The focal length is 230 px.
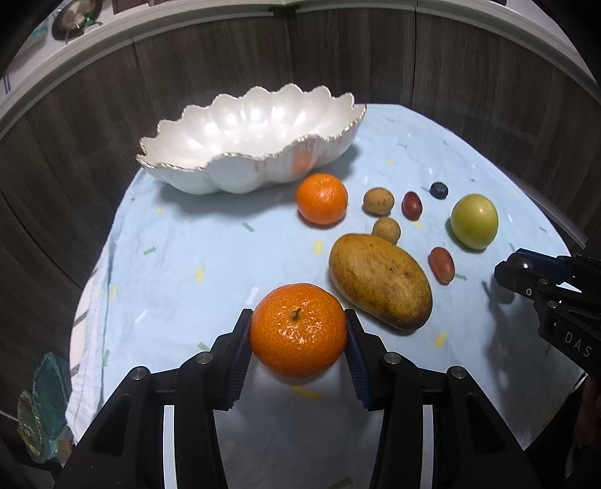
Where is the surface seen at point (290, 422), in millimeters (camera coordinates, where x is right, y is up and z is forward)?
(-3, -90, 102)

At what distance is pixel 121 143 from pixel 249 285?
463 millimetres

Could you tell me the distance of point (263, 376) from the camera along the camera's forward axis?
0.398 feet

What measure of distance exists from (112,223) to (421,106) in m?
0.775

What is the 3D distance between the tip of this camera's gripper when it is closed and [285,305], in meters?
0.037

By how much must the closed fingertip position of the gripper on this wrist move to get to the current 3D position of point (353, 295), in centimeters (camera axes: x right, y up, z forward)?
(3.3, 1.2, 0.0)

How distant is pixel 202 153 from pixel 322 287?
270mm

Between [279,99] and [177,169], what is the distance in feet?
0.860

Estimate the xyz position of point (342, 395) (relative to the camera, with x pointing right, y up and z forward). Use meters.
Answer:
(0.025, -0.077, 0.110)

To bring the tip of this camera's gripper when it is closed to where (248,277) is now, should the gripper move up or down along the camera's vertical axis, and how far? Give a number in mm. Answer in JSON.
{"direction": "up", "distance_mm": 19}

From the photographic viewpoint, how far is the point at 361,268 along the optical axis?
128 mm

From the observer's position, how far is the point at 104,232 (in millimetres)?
405

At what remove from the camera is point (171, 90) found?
35.7 cm

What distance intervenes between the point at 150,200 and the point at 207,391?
26.8 centimetres

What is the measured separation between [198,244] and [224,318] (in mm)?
79

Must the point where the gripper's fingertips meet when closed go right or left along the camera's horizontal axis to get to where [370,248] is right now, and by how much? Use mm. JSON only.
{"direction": "right", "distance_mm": 44}

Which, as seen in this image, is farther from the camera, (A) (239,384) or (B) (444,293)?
(B) (444,293)

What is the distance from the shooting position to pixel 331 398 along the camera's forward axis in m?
0.109

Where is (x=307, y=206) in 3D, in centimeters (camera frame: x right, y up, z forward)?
(0.9, 4.0, 18.2)

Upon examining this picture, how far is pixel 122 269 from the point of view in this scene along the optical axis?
0.181 m

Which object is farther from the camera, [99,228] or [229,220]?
[99,228]

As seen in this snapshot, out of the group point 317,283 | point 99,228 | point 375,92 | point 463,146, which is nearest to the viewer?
point 317,283

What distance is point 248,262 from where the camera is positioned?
0.178 meters

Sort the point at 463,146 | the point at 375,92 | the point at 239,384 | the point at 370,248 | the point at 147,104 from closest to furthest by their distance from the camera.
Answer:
the point at 239,384
the point at 370,248
the point at 463,146
the point at 147,104
the point at 375,92

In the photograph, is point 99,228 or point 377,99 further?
point 377,99

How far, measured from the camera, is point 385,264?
127mm

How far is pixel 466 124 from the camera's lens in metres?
0.344
